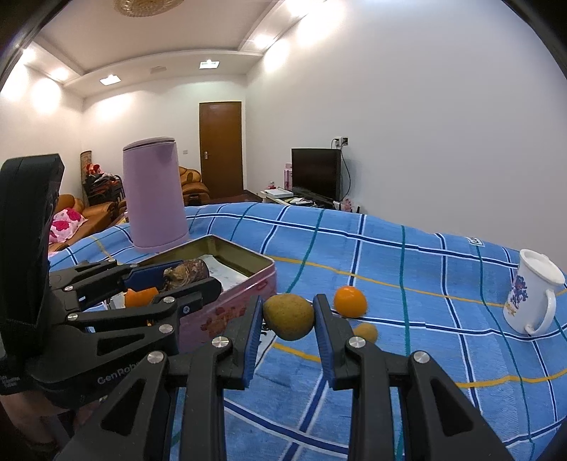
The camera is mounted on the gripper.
Compare the depth of the yellow-green fruit @ (289,317) and the spot at pixel (247,338). Which is farther? Reply in plain English. Of the yellow-green fruit @ (289,317) and the spot at pixel (247,338), the one sitting further away is the yellow-green fruit @ (289,317).
Do you think the spot at pixel (361,80) or the spot at pixel (134,138) is closer to the camera? Reply in plain English. Of the two, the spot at pixel (361,80) and the spot at pixel (134,138), the one nearest the camera is the spot at pixel (361,80).
Need depth of the spot at pixel (277,127) from the camera. Reply in plain English. The spot at pixel (277,127) has a depth from the camera of 8.9 ft.
Seen from the camera, which is farther off, the spot at pixel (364,135) or the spot at pixel (290,145)? Reply in plain English. As for the spot at pixel (364,135) and the spot at pixel (290,145), the farther away is the spot at pixel (290,145).
Let me know the depth of the spot at pixel (228,218). Reply in plain English. The spot at pixel (228,218) sits 1.5 ft from the camera.
Next, the distance between the yellow-green fruit @ (289,317) and the spot at pixel (247,338). Reply in plain English. Measured point to point, the yellow-green fruit @ (289,317) and the spot at pixel (247,338) are 0.1 ft apart.
